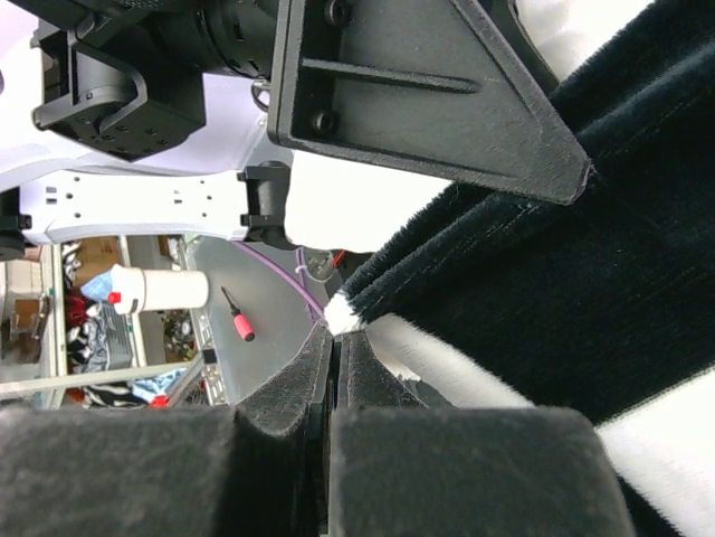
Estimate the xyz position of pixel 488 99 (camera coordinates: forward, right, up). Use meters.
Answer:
(0.110, 0.032, 0.044)

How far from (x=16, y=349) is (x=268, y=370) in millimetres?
1781

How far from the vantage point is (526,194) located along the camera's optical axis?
4.30 inches

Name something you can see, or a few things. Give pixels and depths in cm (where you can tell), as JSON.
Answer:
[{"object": "pillowcase", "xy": [581, 257]}, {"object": "red-handled screwdriver", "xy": [237, 321], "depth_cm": 76.4}]

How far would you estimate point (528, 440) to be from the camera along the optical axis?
0.104ft

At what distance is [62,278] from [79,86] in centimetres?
211.5

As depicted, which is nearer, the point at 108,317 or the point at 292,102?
the point at 292,102

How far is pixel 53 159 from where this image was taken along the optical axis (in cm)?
26.5

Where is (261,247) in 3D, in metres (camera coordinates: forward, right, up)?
(0.734, -0.166, 0.040)

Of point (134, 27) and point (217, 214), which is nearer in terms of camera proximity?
point (134, 27)

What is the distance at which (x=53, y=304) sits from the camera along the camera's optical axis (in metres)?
1.861

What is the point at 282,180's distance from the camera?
18.54 inches

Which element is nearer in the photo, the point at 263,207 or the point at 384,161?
the point at 384,161

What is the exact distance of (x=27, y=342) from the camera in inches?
74.77

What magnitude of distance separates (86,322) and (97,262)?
0.326 m

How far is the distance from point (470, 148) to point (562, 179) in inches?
0.95

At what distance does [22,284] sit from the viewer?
186.7 cm

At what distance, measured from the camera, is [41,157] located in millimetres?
262
